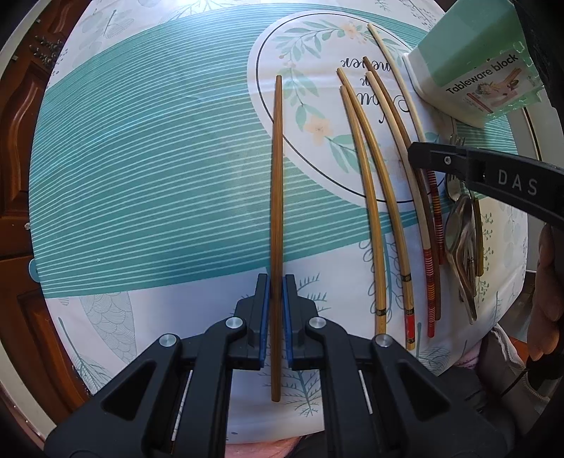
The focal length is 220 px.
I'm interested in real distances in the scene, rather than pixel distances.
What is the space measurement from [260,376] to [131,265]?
11.8 cm

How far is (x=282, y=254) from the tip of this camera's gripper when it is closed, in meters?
0.02

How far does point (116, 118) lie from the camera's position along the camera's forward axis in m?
0.11

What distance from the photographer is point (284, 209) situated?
12.9cm

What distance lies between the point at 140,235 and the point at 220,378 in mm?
107

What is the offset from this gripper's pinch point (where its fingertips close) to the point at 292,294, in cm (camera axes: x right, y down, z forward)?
(0.7, -0.2, -3.7)

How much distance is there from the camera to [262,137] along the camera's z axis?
0.421 feet

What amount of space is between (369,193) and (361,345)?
9.7cm

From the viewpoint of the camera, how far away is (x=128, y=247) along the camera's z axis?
116mm

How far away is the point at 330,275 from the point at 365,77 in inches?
6.26

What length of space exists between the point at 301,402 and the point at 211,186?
0.18 m

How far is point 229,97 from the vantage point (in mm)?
125

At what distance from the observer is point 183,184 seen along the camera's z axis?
0.398 ft

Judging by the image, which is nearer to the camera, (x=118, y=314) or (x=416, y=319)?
(x=118, y=314)

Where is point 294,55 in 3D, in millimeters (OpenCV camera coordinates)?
(13, -131, 132)

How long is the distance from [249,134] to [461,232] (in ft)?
0.53

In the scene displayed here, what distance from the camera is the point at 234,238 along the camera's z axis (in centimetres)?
12.4

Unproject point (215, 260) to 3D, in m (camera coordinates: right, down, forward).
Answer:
(-0.037, 0.023, 0.123)

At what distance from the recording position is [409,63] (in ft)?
0.42

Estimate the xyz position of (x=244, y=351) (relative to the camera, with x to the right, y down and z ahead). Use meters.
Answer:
(-0.011, 0.043, 0.063)

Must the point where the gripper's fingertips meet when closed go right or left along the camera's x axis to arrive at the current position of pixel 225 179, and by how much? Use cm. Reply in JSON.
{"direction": "left", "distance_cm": 3.1}

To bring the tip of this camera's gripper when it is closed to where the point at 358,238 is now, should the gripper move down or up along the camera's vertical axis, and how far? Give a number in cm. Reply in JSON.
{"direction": "up", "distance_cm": 2.4}

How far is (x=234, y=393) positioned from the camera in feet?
0.41
